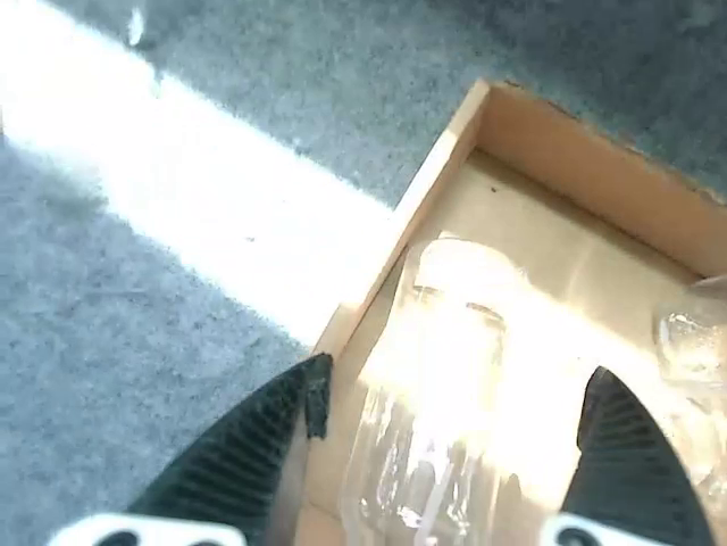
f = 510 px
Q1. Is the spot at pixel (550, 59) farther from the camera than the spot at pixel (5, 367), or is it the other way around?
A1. The spot at pixel (550, 59).

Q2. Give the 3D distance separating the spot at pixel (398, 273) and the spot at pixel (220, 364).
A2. 72 mm.

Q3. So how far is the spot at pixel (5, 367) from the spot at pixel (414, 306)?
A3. 147 mm.

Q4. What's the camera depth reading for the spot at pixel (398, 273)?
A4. 191 mm.

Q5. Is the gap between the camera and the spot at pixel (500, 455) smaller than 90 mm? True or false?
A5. False.

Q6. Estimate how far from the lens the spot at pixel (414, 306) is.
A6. 189 mm.

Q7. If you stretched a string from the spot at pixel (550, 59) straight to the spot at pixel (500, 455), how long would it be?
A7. 159 mm.

